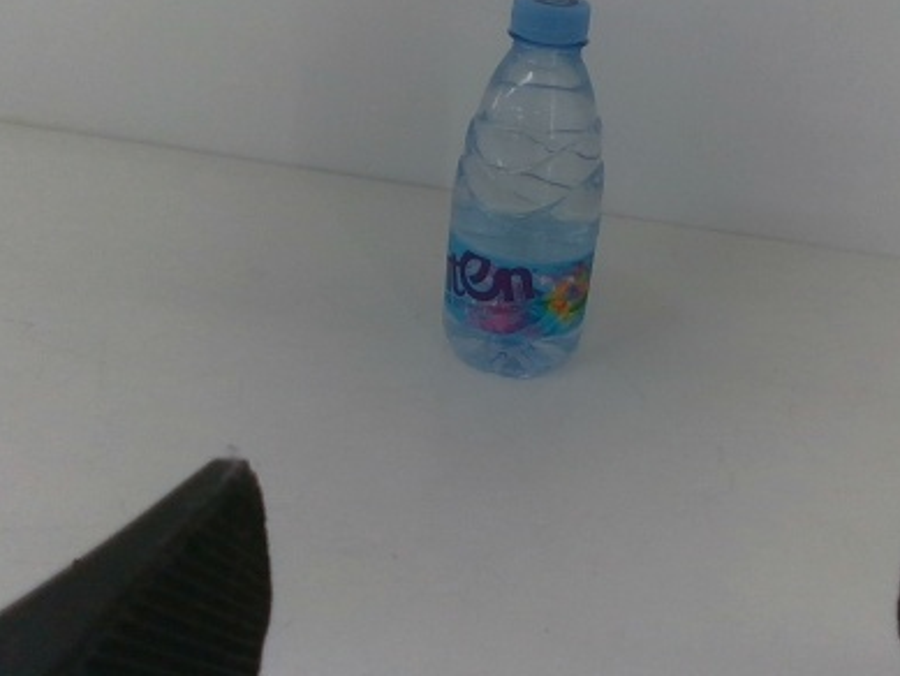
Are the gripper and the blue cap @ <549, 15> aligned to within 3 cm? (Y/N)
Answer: Y.
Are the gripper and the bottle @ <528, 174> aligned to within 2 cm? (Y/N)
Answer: N.
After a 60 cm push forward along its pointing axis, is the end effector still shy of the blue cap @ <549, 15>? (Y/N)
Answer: N.
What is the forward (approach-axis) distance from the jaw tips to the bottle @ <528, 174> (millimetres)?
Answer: 308 mm.
